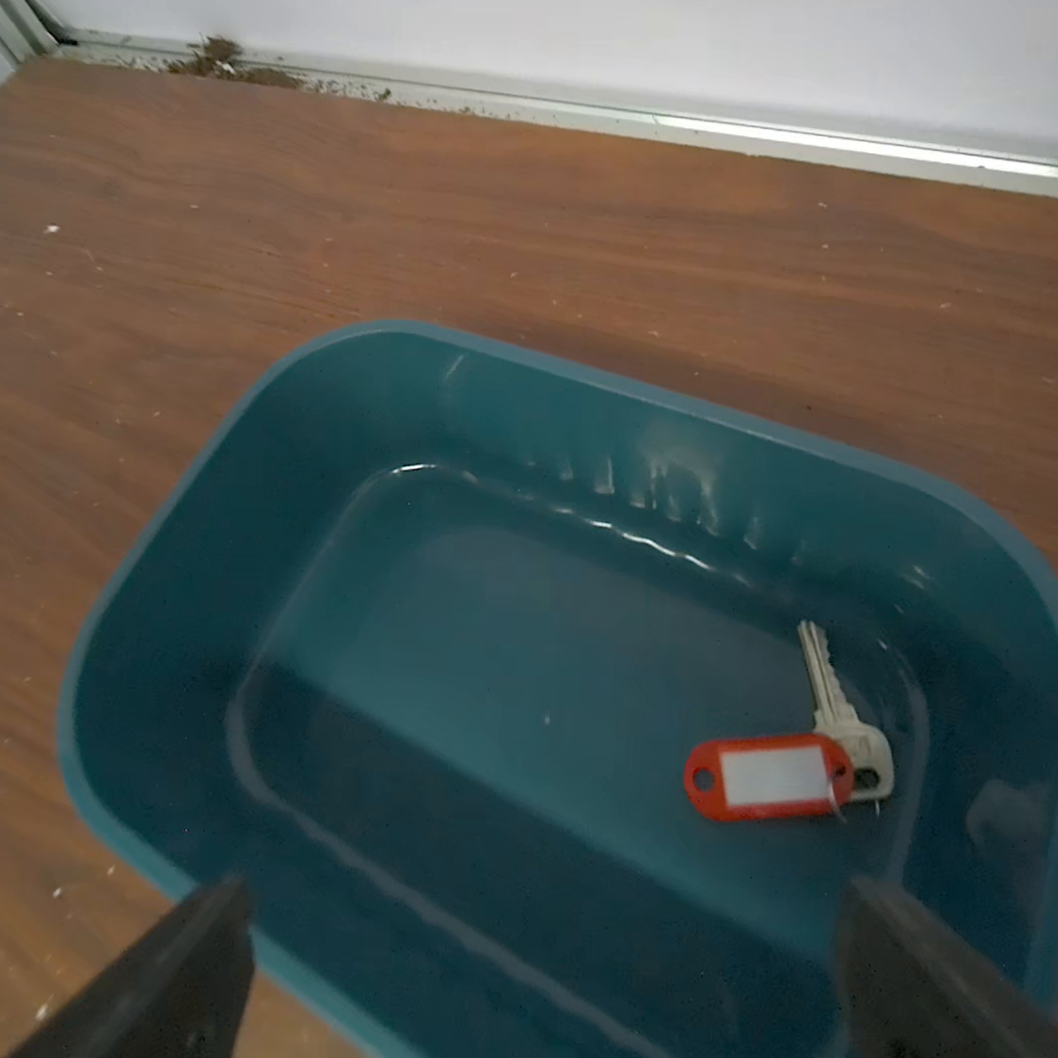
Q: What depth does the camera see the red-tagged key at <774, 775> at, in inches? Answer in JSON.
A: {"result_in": 7.9}
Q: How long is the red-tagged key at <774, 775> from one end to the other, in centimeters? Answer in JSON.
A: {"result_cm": 5.0}
